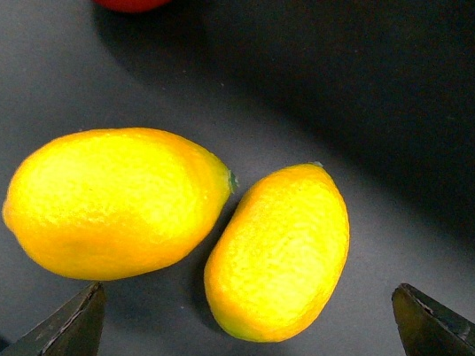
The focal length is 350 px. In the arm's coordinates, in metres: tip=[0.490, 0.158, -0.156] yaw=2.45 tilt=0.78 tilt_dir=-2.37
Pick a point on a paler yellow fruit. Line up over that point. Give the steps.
Paler yellow fruit: at (276, 260)
Going straight down, the gripper lands at: (230, 297)
Error right in the picture ≈ 0.016 m
Error up in the picture ≈ 0.013 m
Picture right, in the arm's axes = (cos(yaw), sin(yaw)) = (cos(2.45), sin(2.45)) = (-0.770, 0.638)
Picture up, in the arm's axes = (-sin(yaw), cos(yaw)) = (-0.638, -0.770)
Move = error right × picture right + error up × picture up = 0.016 × (-0.770, 0.638) + 0.013 × (-0.638, -0.770) = (-0.021, 0.000) m
Target = tip + move = (0.490, 0.158) + (-0.021, 0.000) = (0.469, 0.158) m
Distance to move = √((-0.021)² + 0.000²) = 0.021 m
Already lined up (within 0.02 m)? 0.021 ≥ 0.02, so no
